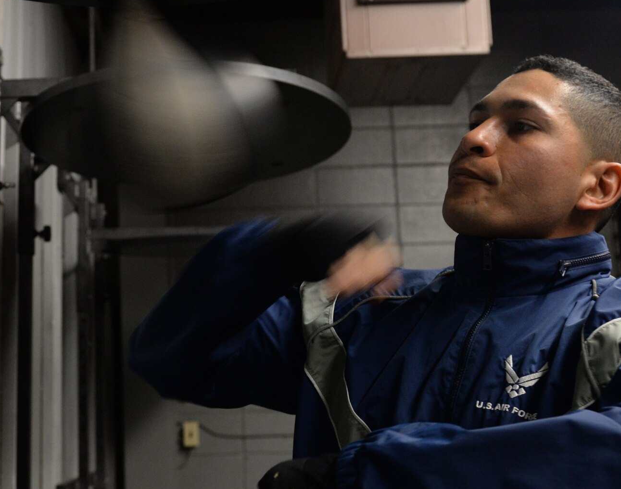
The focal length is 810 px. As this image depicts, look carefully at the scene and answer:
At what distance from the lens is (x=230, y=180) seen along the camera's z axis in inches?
28.9

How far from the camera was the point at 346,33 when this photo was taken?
261 centimetres

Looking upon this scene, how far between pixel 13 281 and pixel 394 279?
1149 mm

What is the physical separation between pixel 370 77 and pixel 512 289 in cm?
194

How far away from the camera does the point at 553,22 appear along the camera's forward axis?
4.06 m

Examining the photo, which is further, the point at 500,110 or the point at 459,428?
the point at 500,110

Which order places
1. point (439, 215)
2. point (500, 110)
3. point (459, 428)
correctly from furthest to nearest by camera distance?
point (439, 215)
point (500, 110)
point (459, 428)

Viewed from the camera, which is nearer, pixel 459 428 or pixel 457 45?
pixel 459 428

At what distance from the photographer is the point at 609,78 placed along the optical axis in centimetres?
398

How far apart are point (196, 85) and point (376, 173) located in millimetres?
3247

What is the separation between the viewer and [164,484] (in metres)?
3.55

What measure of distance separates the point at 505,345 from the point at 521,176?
0.25 m

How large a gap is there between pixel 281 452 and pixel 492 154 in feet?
9.13

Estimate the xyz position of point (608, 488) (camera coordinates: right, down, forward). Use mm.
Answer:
(245, 201, 663)

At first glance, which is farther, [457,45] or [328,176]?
[328,176]

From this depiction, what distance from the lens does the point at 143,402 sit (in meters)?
3.59

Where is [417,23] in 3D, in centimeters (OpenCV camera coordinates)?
(34, -70, 260)

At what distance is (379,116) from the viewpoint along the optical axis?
12.8ft

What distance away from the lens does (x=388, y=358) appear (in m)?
1.05

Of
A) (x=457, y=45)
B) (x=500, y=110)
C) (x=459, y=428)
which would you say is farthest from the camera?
(x=457, y=45)

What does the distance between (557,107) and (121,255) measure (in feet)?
9.14

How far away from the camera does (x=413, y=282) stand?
3.88 ft

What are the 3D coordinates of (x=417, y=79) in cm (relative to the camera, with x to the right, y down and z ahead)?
(38, -59, 290)
